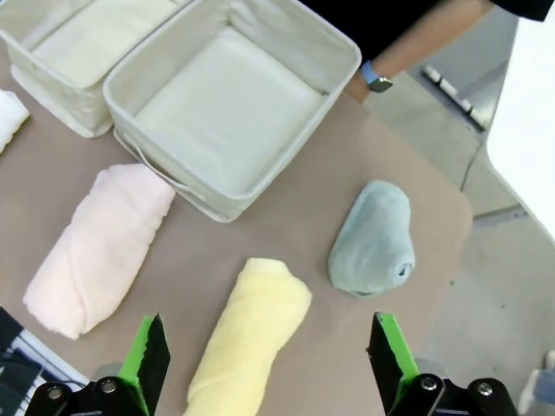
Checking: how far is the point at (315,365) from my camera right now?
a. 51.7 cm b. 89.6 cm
a

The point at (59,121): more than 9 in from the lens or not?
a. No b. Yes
b

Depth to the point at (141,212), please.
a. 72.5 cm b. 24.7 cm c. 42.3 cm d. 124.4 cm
c

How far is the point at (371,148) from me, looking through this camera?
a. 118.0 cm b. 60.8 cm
b

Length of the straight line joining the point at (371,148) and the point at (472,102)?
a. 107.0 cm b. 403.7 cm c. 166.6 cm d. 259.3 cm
c

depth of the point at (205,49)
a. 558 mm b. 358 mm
a

